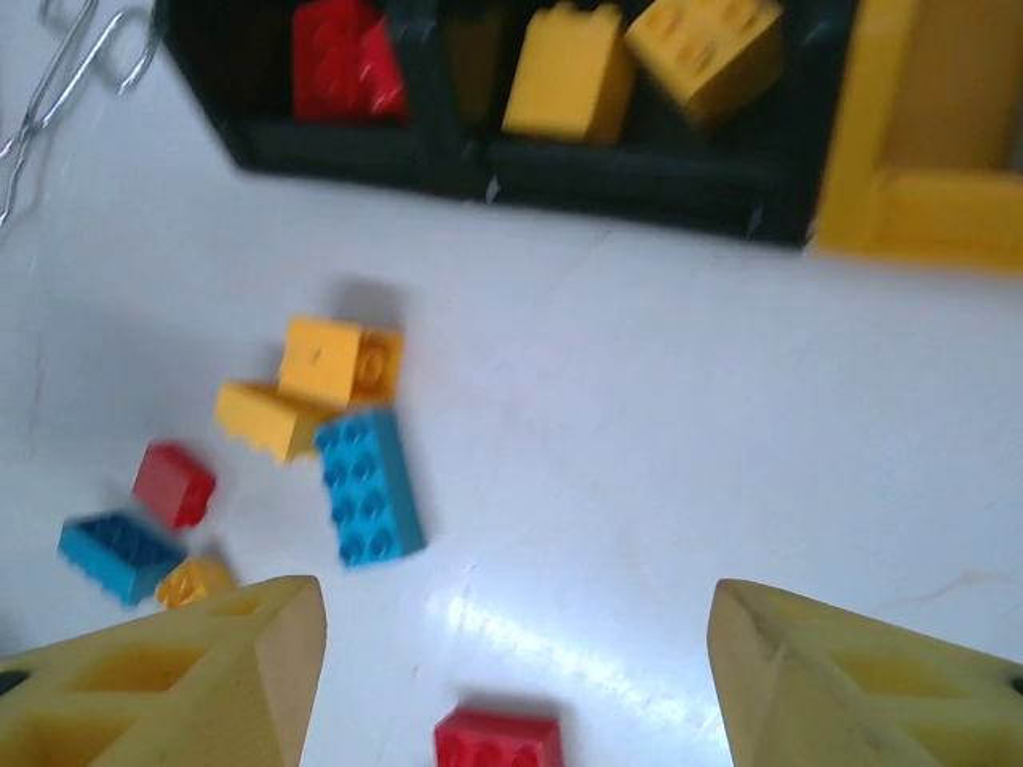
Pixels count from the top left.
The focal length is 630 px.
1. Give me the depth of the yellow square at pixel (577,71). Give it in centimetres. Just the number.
20.8
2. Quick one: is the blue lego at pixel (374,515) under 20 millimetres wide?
nope
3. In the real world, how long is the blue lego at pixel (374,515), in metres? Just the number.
0.060
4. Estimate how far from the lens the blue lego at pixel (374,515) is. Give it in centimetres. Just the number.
25.8
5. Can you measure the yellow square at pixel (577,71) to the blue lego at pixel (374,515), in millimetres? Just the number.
183
